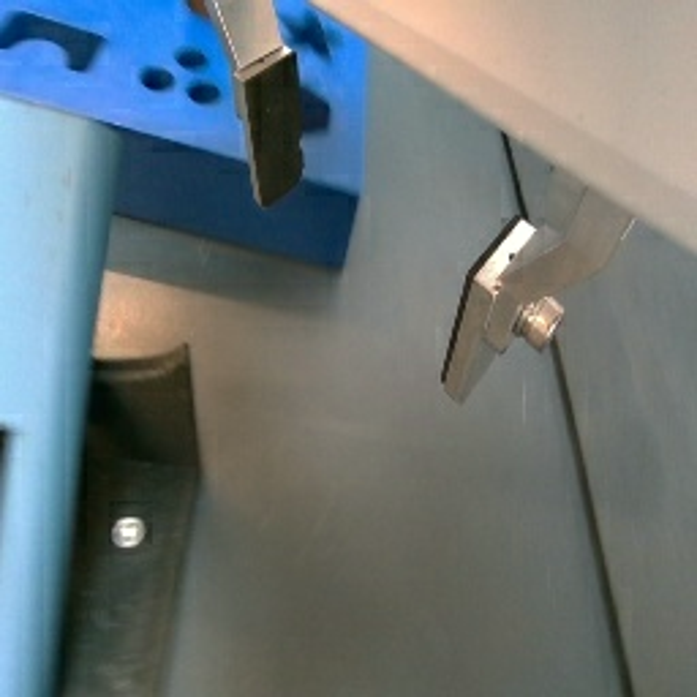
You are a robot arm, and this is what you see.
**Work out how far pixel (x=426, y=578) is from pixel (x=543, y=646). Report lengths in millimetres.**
Approx. 60mm

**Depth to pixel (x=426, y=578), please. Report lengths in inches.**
Approx. 8.0in

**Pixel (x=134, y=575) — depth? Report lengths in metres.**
Approx. 0.171m

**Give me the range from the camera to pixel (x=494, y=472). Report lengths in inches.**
Approx. 9.3in

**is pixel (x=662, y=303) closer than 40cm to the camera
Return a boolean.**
True

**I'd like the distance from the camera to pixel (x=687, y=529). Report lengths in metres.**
Approx. 0.202m

